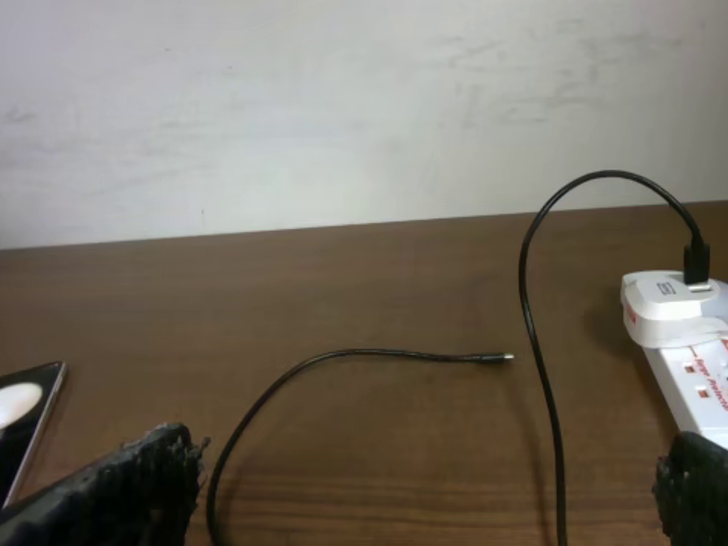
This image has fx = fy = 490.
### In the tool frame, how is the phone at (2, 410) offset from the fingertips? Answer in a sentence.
The hand-frame displacement from the fingertips to the phone at (2, 410) is 13.1 in left, 7.2 in down and 8.8 in forward.

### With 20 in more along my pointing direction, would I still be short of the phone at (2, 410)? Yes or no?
no

